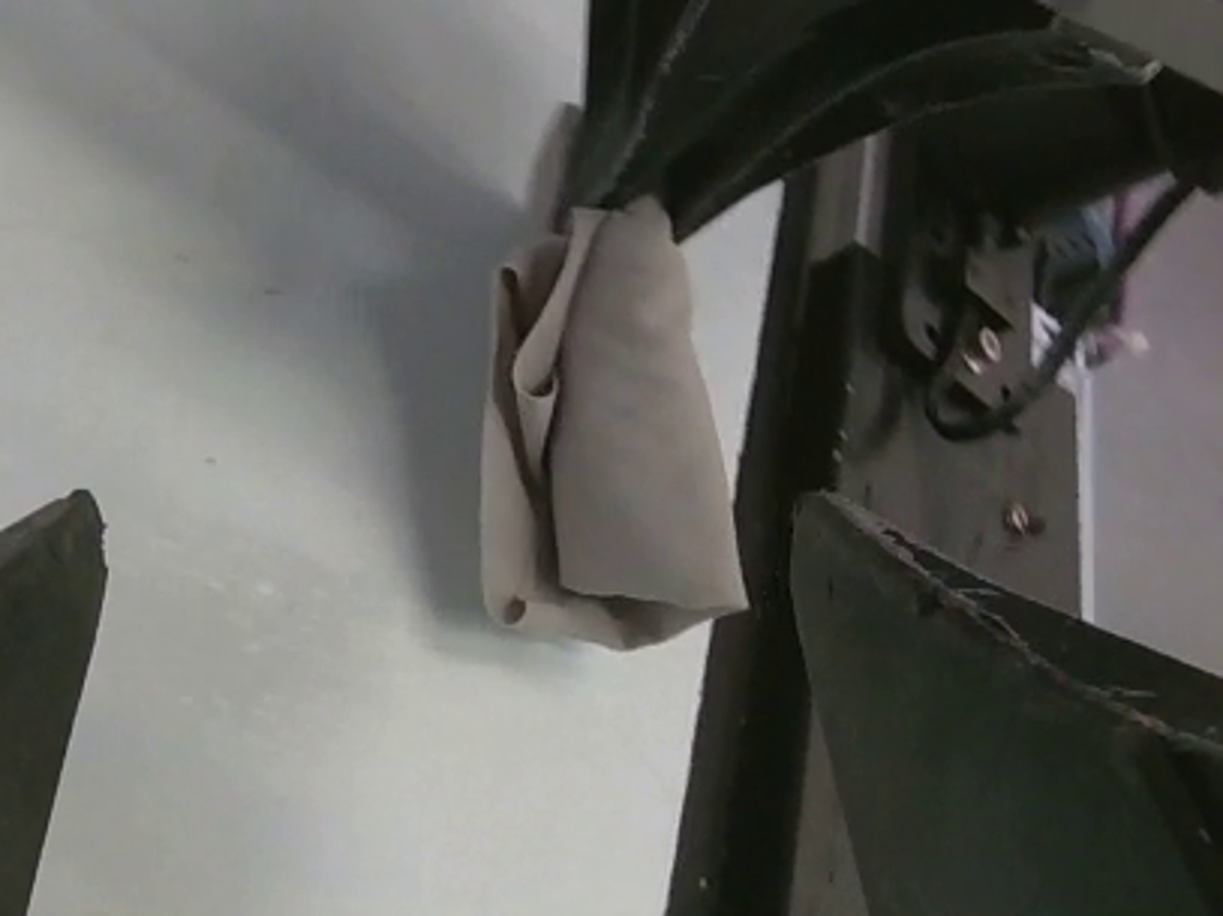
Input: width of the cloth?
Output: 4.6 cm
Input: Tell me the actual length of the cloth.
Output: 8.7 cm
